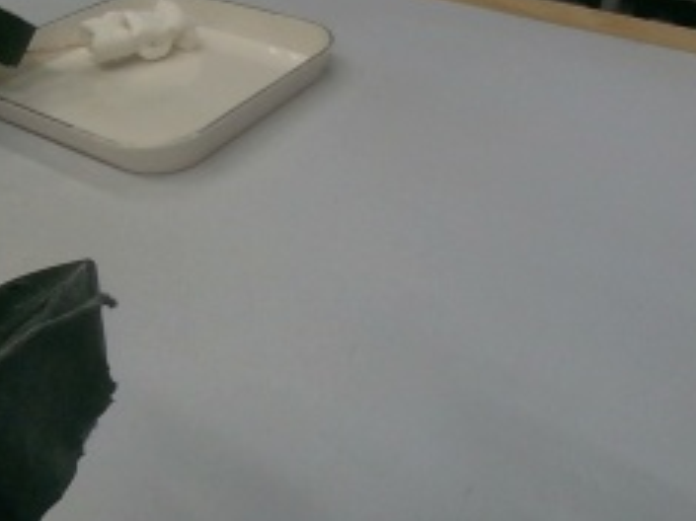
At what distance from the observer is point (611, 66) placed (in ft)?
1.182

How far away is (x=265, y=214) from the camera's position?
10.14 inches

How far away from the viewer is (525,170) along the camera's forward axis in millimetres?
281

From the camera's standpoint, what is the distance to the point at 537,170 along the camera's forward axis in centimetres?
28.1

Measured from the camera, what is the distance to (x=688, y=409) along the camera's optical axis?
18.9cm

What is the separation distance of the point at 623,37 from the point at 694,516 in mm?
356

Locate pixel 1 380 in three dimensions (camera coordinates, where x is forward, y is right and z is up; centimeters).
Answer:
(6.4, -3.5, -1.2)

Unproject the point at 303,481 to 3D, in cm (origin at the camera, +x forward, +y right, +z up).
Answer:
(17.2, -1.2, -5.9)

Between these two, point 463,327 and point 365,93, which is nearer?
point 463,327

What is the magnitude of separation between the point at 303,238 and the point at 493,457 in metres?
0.109

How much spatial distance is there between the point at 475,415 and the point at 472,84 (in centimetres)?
20.9

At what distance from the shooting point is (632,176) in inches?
10.97

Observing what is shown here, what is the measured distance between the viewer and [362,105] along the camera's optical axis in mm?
324

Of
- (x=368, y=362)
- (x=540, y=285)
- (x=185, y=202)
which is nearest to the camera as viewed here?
(x=368, y=362)

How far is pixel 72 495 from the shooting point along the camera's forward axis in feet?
0.554

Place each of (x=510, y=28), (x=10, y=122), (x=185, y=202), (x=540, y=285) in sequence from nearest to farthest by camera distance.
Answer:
(x=540, y=285) < (x=185, y=202) < (x=10, y=122) < (x=510, y=28)

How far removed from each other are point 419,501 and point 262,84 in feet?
0.779

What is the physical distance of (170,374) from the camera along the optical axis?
0.198m

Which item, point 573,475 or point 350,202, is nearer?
point 573,475

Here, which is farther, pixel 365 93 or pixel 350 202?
pixel 365 93

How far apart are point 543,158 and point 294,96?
0.422ft

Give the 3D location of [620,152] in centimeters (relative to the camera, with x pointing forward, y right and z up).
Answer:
(29.2, 12.4, 4.9)

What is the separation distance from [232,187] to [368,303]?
8.7cm
